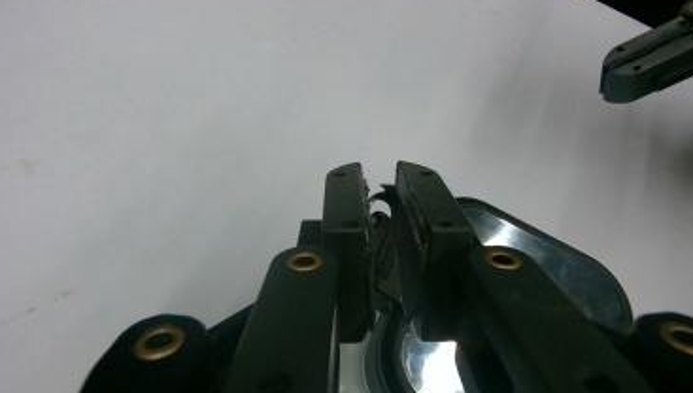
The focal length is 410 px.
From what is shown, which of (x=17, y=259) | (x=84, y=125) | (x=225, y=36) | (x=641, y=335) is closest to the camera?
(x=641, y=335)

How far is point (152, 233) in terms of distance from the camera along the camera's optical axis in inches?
7.78

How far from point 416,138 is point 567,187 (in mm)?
108

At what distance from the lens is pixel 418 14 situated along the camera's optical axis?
335 mm

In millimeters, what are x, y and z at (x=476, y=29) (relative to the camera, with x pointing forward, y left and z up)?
(342, -109, 139)

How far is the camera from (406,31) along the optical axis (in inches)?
12.59

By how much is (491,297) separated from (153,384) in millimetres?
49

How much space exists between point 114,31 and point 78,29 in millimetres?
20

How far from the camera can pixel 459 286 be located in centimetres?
7.7

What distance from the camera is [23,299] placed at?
172mm

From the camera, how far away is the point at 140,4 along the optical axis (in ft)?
0.898

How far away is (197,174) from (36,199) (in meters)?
0.073

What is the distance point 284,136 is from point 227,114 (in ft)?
0.118

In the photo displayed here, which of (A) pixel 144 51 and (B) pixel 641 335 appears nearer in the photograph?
(B) pixel 641 335

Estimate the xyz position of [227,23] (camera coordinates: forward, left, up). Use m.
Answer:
(0.282, 0.081, 0.118)

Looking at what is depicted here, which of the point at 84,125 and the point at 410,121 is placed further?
the point at 410,121

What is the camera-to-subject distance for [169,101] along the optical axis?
0.784ft

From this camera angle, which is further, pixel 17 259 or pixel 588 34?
pixel 588 34

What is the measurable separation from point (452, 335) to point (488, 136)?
0.730 feet

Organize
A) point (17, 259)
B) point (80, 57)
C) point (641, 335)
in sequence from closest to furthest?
1. point (641, 335)
2. point (17, 259)
3. point (80, 57)

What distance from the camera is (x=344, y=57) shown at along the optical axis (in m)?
0.290

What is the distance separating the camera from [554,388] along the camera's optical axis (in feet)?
0.152

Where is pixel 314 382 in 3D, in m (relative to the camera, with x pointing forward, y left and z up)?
(0.049, 0.004, -0.022)
